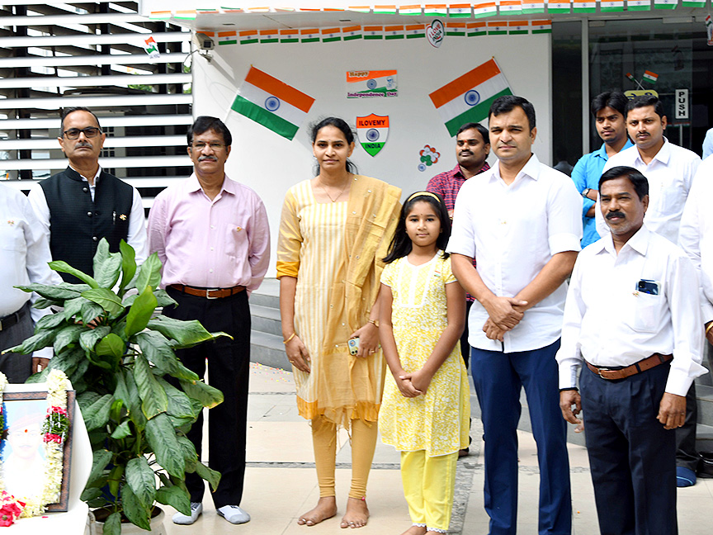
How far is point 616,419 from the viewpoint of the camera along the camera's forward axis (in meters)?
3.16

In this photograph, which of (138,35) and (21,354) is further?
(138,35)

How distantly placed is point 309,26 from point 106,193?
5236mm

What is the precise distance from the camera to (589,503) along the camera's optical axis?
14.1 ft

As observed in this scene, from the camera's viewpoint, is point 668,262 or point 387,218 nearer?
point 668,262

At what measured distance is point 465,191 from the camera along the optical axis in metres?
3.71

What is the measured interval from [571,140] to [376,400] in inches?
207

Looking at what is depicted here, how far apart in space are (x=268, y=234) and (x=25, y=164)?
22.0ft

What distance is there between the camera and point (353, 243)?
4052mm

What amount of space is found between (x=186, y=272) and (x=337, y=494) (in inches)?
57.3

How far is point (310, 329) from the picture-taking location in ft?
13.4

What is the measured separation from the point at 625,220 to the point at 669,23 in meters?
5.95

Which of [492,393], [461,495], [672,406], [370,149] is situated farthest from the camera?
[370,149]

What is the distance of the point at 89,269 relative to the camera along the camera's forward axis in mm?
4029

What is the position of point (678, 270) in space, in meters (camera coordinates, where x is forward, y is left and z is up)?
(3.08, -1.15, -0.01)

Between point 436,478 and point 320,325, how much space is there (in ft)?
2.96

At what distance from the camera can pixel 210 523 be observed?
4082 millimetres

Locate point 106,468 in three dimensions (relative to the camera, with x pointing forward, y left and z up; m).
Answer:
(3.25, 0.96, -0.77)

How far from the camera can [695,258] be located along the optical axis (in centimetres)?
340

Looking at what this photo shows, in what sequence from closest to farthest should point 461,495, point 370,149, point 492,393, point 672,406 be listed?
point 672,406, point 492,393, point 461,495, point 370,149

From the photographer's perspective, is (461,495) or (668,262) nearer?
(668,262)

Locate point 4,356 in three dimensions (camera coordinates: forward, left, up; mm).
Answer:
(3576, 1494, -377)

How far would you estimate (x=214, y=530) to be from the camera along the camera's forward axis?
13.1 feet
